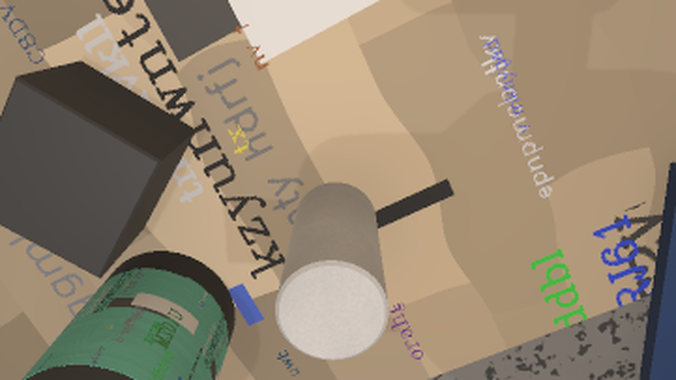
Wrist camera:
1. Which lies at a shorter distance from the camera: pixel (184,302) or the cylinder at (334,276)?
the cylinder at (334,276)
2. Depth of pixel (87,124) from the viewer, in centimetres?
15.8 centimetres
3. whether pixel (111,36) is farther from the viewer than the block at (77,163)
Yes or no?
yes
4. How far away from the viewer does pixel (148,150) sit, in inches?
6.4 inches
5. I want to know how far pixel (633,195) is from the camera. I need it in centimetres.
20.8 centimetres
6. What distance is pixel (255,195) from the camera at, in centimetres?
20.9 centimetres
